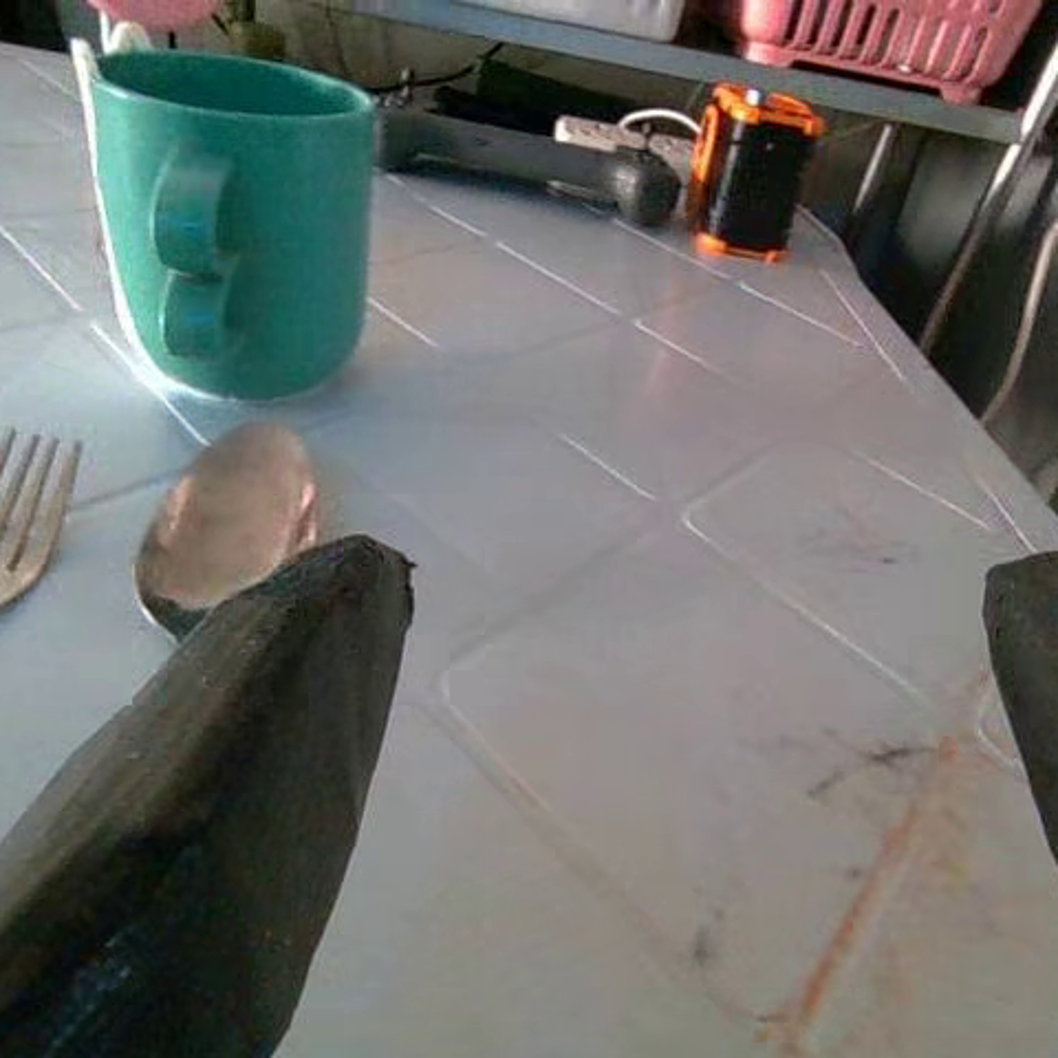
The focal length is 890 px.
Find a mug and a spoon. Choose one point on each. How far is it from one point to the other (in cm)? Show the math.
Mug: at (232, 164), depth: about 23.7 cm
Spoon: at (241, 512), depth: about 22.0 cm
Offset in the image plane: about 9.4 cm
Depth offset = 23.7 - 22.0 = 1.7 cm
Straight-line distance = sqrt(offset in the image plane^2 + depth offset^2) = sqrt(9.4^2 + 1.7^2) = 9.6 cm
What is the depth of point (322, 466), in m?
0.273
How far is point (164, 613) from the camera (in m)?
0.203
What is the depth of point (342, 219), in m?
0.269
